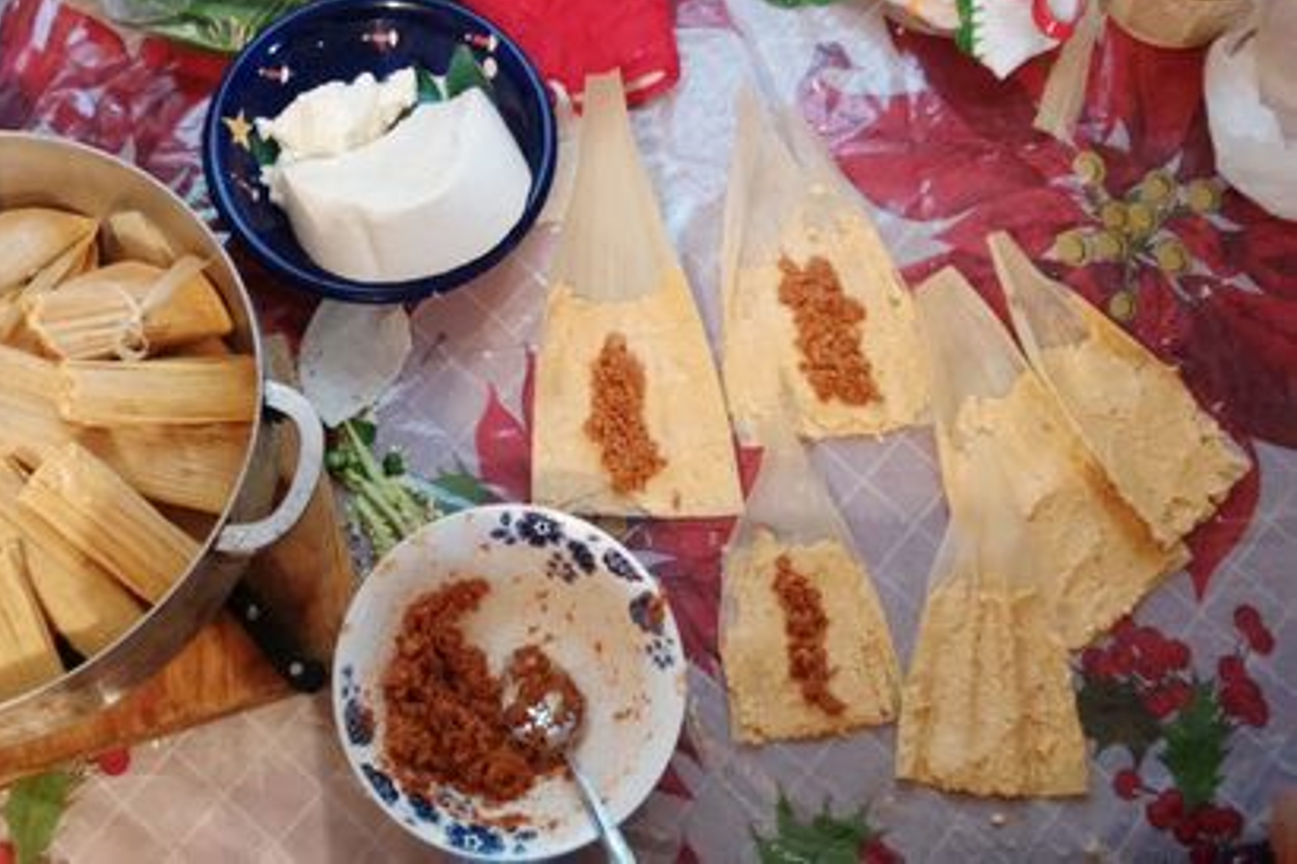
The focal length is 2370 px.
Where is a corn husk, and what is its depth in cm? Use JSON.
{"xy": [650, 327], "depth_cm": 102.9}
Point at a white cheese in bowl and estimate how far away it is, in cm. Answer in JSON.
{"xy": [409, 194], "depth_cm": 100.1}
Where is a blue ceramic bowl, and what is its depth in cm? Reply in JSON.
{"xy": [343, 58], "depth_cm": 107.3}
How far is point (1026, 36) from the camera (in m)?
1.06
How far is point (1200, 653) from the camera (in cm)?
97.9
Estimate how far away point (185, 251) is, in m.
0.94
